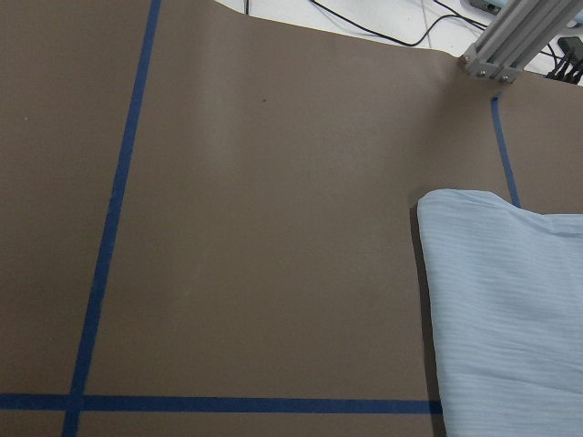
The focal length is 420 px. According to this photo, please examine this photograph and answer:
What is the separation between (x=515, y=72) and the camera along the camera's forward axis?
508 millimetres

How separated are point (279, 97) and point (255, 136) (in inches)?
2.19

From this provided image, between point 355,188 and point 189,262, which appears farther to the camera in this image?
point 355,188

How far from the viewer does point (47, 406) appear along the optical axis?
28.1 cm

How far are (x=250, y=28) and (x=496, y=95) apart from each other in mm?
302

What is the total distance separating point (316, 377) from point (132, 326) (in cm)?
14.5

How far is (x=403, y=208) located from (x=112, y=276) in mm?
267

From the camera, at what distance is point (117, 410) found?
0.29 meters

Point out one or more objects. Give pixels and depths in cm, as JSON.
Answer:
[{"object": "metal post", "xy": [510, 42], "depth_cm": 46.9}]

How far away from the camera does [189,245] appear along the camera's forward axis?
0.35 m

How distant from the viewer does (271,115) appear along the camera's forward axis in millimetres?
422

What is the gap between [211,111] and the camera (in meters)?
0.41

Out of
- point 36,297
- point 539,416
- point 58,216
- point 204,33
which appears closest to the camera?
point 36,297

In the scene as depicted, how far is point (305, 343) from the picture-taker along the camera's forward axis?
0.34 meters

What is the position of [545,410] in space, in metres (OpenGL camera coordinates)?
(0.217, -0.162, -0.360)

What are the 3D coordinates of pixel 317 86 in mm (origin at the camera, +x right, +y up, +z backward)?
(27, 144, -452)

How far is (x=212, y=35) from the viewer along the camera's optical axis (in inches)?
17.59

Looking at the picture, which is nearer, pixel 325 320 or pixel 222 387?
pixel 222 387
